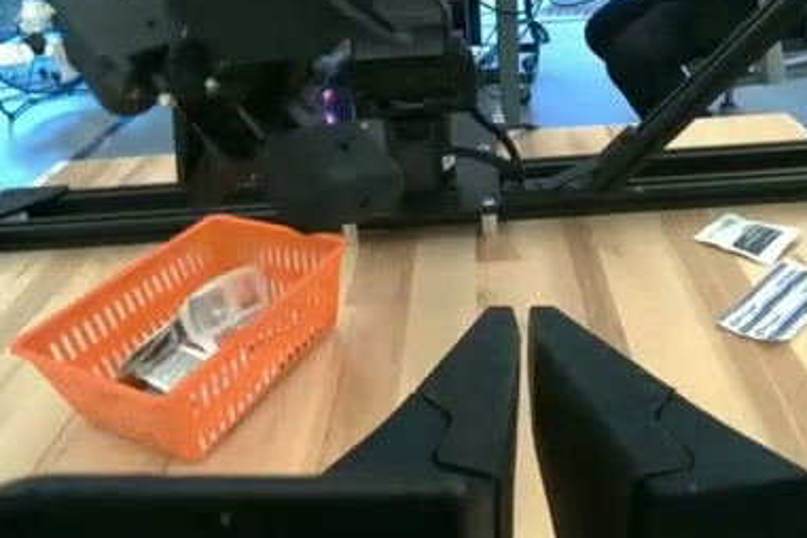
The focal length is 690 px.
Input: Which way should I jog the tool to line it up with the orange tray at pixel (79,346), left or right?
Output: Left
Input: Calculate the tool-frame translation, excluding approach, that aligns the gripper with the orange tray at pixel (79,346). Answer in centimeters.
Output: 22.9 cm to the left, 14.3 cm down
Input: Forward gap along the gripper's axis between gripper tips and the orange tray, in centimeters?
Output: 24.3 cm
